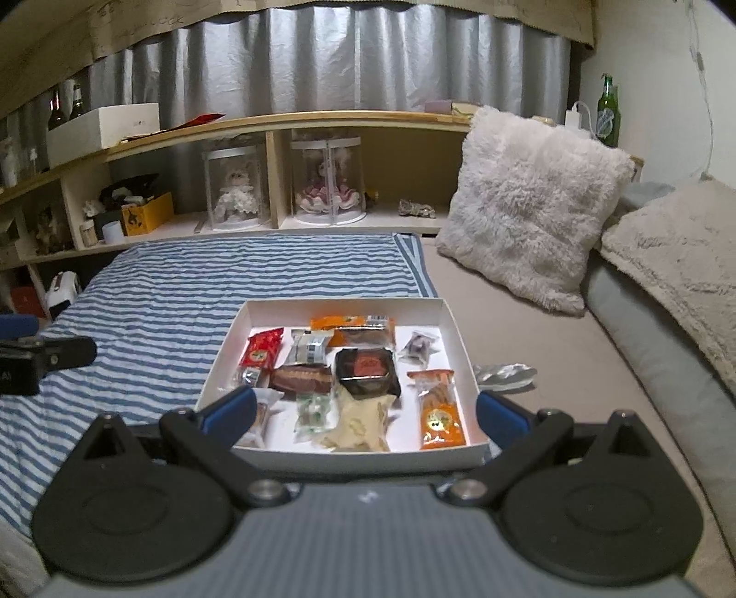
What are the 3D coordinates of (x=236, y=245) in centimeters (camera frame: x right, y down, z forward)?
(-31.0, -16.1, 76.4)

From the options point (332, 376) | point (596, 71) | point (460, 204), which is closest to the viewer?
point (332, 376)

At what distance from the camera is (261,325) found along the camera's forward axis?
0.55 metres

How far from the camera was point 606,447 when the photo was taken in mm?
64

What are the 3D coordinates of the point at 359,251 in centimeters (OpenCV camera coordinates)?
(-1.5, -13.4, 73.6)

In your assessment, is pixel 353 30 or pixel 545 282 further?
pixel 353 30

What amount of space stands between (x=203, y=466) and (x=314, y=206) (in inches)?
33.34

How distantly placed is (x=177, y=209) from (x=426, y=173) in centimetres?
86.2

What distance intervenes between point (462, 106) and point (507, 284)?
1.475 ft

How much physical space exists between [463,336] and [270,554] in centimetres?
54.3

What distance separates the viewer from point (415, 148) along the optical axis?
964 millimetres

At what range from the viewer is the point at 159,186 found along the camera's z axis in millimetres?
1002

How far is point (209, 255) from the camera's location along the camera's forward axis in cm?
72.6

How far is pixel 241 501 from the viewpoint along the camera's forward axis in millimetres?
54

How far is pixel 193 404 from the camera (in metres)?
0.41

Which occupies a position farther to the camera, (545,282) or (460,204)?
(460,204)

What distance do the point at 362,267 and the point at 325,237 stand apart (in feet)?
0.59

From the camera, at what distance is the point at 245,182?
2.662 feet

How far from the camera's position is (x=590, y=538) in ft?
0.12

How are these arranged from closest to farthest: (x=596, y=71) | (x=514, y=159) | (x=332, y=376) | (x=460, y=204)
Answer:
(x=332, y=376) → (x=514, y=159) → (x=460, y=204) → (x=596, y=71)

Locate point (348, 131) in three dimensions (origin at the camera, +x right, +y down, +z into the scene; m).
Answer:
(-0.044, -0.459, 0.776)

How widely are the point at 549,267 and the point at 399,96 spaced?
0.72 metres

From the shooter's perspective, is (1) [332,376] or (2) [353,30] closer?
(1) [332,376]
